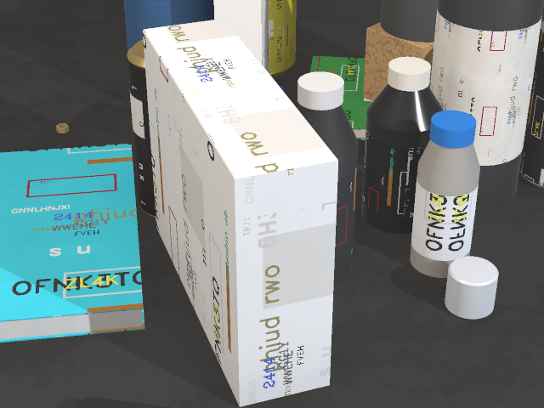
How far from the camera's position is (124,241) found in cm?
75.7

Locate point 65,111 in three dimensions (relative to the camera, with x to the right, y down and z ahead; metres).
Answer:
(-0.188, -0.084, 0.965)

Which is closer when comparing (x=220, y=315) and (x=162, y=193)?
(x=220, y=315)

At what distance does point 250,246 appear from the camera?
578 millimetres

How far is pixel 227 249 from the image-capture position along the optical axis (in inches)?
23.45

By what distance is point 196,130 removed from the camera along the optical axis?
615 millimetres

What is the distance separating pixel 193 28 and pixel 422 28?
256mm

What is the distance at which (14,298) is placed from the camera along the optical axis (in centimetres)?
70.1

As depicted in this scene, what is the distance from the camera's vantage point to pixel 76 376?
0.664 m

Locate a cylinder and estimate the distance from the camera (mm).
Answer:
(471, 287), 696 mm

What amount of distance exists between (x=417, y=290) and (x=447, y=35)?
18.7cm

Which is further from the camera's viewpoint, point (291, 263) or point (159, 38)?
point (159, 38)

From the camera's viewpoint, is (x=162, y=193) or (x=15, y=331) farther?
(x=162, y=193)

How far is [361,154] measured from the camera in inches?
35.40

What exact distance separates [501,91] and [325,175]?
0.252 metres

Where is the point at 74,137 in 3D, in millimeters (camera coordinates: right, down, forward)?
(-173, -58, 924)

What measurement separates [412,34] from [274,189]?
15.04 inches

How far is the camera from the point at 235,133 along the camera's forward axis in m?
0.592
